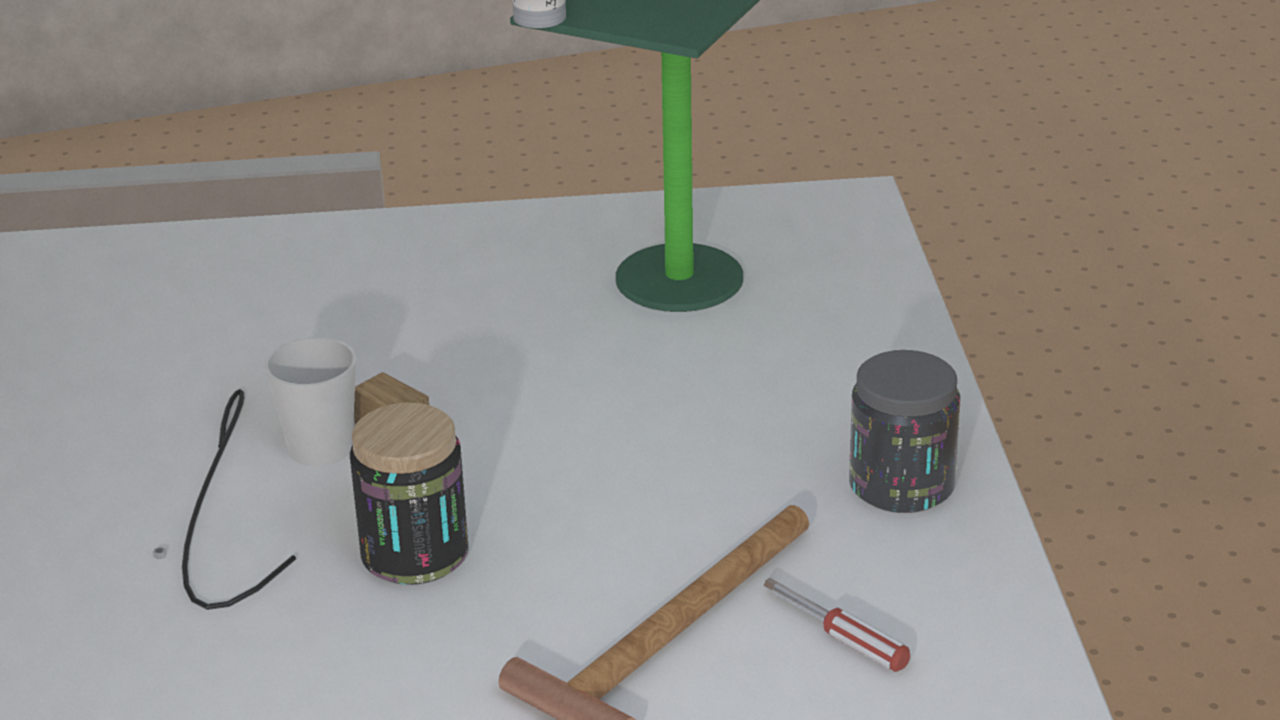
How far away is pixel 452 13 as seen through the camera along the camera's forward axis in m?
4.13

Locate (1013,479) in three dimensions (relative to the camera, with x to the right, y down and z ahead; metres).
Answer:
(0.310, 0.099, 1.878)

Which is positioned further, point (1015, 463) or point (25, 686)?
point (1015, 463)

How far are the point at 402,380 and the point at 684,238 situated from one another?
305 millimetres

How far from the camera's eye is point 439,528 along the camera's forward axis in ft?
5.74

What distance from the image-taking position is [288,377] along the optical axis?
6.315 ft

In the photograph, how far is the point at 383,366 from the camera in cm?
204.9

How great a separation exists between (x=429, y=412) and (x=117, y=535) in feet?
0.95

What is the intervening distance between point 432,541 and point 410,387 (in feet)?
0.75

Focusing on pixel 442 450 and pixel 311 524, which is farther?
pixel 311 524

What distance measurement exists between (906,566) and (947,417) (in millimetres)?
123

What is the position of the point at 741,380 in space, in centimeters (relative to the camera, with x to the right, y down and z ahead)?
(9.1, 1.8, 201.5)

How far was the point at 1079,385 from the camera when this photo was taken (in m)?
3.25

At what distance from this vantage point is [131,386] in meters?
2.03

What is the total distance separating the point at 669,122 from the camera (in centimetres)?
206.6

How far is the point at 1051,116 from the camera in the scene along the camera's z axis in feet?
13.06

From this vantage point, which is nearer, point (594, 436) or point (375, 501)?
point (375, 501)
